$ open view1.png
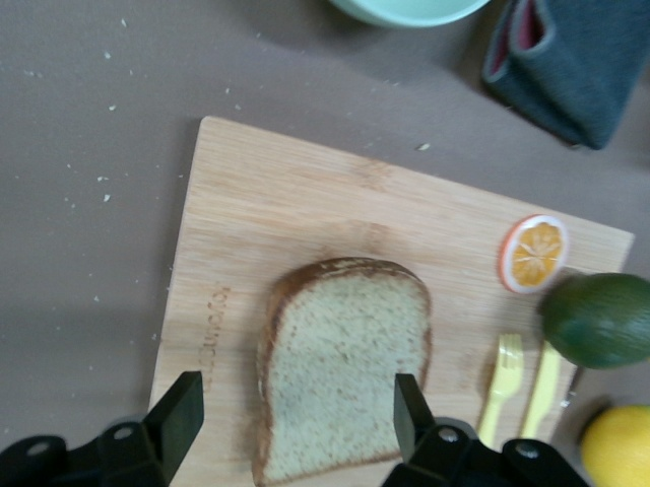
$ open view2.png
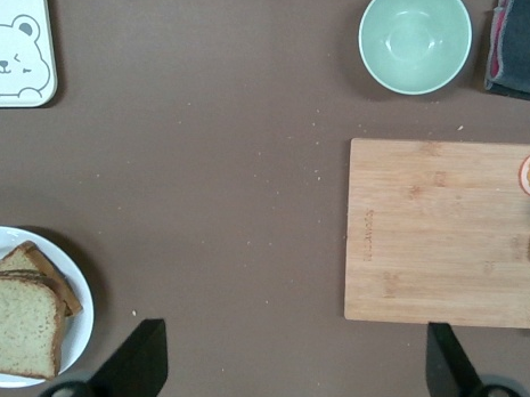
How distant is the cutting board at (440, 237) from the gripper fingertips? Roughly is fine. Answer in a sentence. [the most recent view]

The distance from the fingertips to the cutting board at (440, 237) is 41 cm.

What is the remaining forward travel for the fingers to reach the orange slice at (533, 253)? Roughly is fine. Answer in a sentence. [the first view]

The orange slice at (533, 253) lies ahead of the gripper tips, along the gripper axis, by 11 cm.

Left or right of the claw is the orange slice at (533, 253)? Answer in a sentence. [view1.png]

To line up with the orange slice at (533, 253), the gripper must shift right.

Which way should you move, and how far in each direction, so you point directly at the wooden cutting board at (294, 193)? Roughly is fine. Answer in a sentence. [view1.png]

Centering the claw on the wooden cutting board at (294, 193) means moving it 1 cm to the left and 8 cm up.

